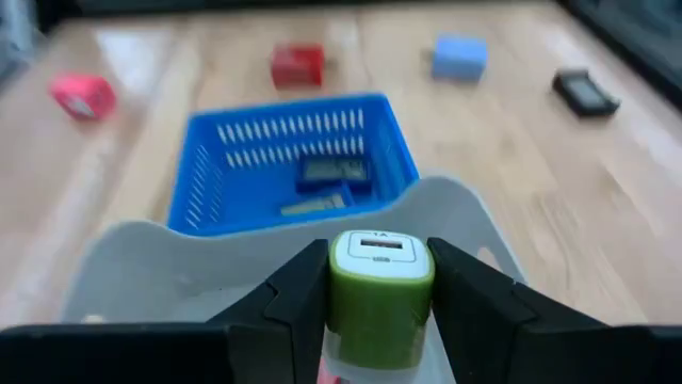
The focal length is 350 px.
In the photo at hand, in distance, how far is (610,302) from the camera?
0.215 meters

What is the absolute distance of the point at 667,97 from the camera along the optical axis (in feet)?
1.127

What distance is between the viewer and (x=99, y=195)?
0.278 metres

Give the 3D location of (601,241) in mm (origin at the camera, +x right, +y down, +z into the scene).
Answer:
(185, 34, 243)

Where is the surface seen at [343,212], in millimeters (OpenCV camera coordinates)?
(1, 11, 197)

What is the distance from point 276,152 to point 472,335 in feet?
0.771

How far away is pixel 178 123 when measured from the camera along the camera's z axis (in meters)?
0.336

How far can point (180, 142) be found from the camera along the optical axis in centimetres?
31.8

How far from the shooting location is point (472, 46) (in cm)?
36.8

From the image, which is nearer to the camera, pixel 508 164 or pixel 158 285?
pixel 158 285

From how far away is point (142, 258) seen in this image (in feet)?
0.577

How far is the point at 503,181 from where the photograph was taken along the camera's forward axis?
28.1 centimetres

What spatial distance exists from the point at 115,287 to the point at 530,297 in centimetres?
17.8

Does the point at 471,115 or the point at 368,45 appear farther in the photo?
the point at 368,45

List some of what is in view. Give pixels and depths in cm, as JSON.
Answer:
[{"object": "green block", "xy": [379, 290], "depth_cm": 8.3}]

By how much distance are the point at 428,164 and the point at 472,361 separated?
0.769 feet

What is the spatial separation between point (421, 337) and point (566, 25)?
0.526 meters

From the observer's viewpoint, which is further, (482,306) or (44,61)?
(44,61)
